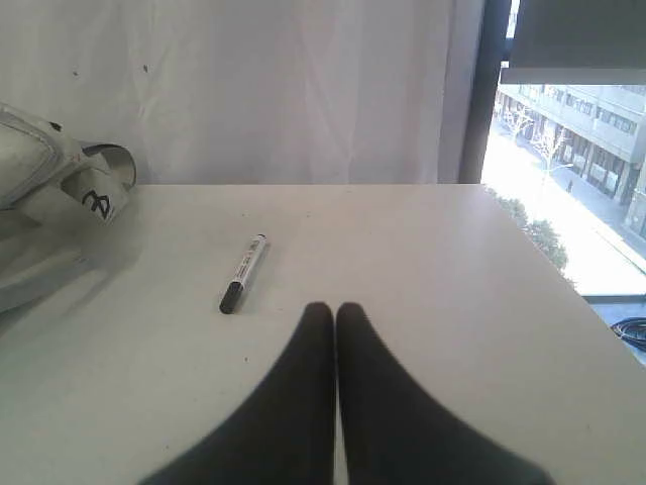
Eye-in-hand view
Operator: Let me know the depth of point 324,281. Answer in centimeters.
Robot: 48.3 cm
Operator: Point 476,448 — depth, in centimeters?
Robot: 6.3 cm
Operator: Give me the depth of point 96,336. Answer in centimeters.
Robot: 41.0 cm
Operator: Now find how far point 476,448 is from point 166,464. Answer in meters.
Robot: 0.292 m
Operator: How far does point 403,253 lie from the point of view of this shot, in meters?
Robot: 0.533 m
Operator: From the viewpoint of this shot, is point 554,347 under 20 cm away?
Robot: no
